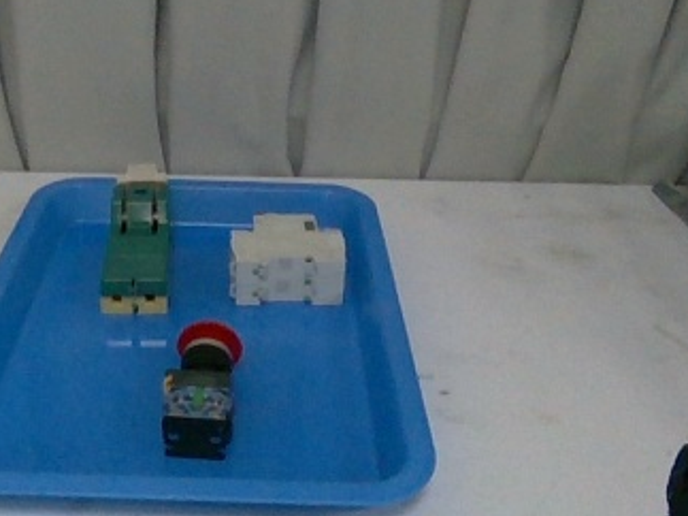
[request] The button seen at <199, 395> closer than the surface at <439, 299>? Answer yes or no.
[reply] yes
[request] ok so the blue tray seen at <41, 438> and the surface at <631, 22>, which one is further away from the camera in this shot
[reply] the surface at <631, 22>
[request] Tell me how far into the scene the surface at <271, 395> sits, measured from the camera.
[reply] approximately 508 millimetres
